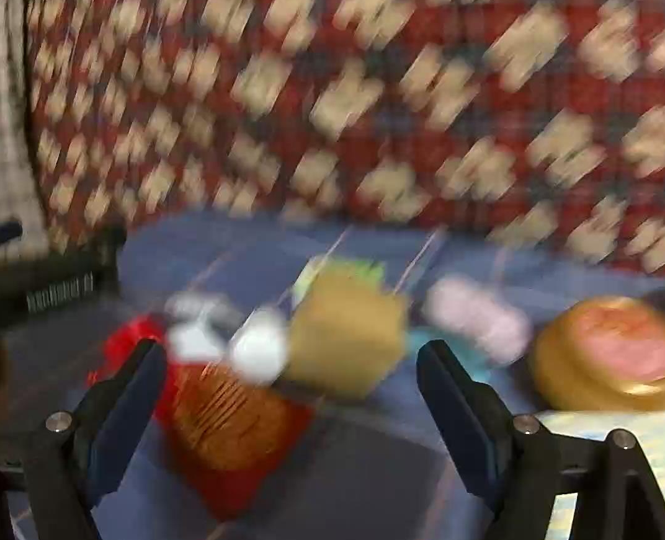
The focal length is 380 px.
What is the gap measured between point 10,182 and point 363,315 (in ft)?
2.90

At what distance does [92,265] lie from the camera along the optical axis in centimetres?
15.2

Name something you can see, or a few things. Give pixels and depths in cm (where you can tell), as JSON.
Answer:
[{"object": "red snack packet", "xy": [237, 429], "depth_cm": 17.3}, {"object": "gold-lidded tin", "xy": [615, 361]}, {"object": "tan sponge", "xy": [342, 342], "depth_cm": 19.6}]

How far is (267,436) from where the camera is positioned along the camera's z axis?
0.591 ft

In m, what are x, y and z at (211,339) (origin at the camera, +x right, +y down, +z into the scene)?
(-0.083, 0.049, 0.253)

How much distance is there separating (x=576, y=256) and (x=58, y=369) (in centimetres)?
52.1

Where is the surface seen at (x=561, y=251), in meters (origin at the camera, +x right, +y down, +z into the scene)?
(0.263, -0.016, 0.381)

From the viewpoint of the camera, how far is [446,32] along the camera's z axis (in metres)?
0.30

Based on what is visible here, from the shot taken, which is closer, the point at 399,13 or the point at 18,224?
the point at 18,224

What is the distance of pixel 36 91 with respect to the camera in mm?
596

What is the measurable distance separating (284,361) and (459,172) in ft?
0.93

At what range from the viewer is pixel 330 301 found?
200mm

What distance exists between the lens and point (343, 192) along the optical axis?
0.45 meters

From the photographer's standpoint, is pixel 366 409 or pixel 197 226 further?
pixel 197 226

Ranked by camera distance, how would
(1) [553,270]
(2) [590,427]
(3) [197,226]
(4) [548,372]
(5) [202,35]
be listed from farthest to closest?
(3) [197,226] → (5) [202,35] → (1) [553,270] → (4) [548,372] → (2) [590,427]

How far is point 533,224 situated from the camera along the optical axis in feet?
1.24

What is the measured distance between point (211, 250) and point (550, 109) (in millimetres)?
398

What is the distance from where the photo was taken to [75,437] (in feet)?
0.21
